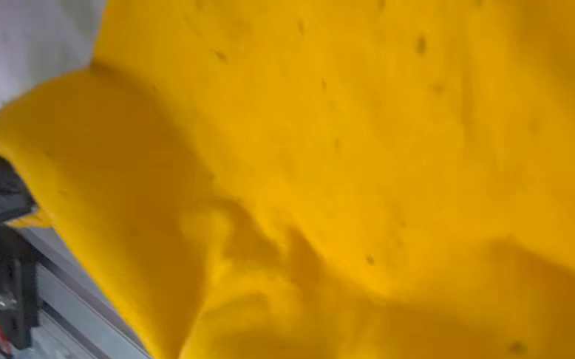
* **pixel (542, 59)/pixel (328, 61) closer to camera:** Pixel (542, 59).
* **pixel (274, 32) distance from viewpoint:** 16 centimetres.
* **pixel (543, 295) distance from lens:** 11 centimetres.
* **range to pixel (417, 24):** 12 centimetres.
* **camera depth of pixel (511, 86):** 11 centimetres.
* **pixel (567, 239) distance from lens:** 11 centimetres.
